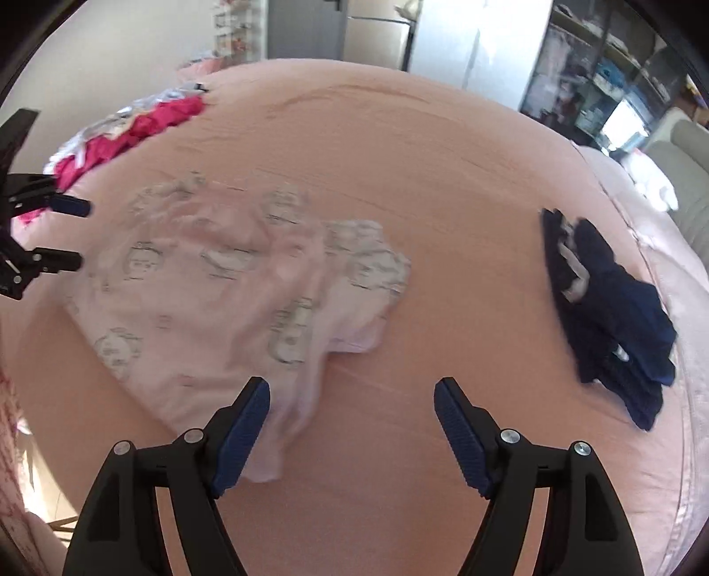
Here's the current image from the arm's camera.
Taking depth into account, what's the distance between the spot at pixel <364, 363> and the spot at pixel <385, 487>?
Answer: 69 millimetres
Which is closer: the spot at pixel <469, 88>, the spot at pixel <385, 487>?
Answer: the spot at pixel <385, 487>
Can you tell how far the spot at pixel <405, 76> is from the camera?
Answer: 682 millimetres
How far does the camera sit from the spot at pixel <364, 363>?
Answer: 150 millimetres
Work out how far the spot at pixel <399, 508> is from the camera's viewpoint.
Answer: 109 millimetres
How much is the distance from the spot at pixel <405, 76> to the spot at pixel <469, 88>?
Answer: 1028 millimetres
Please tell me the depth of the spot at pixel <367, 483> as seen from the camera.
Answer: 115 millimetres
